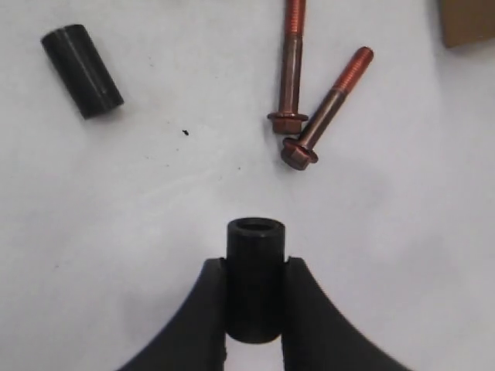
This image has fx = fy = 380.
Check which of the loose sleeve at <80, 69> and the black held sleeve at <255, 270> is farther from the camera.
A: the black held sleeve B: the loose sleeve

B: the loose sleeve

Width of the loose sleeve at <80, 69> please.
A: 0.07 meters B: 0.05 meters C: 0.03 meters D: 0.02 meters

D: 0.02 meters

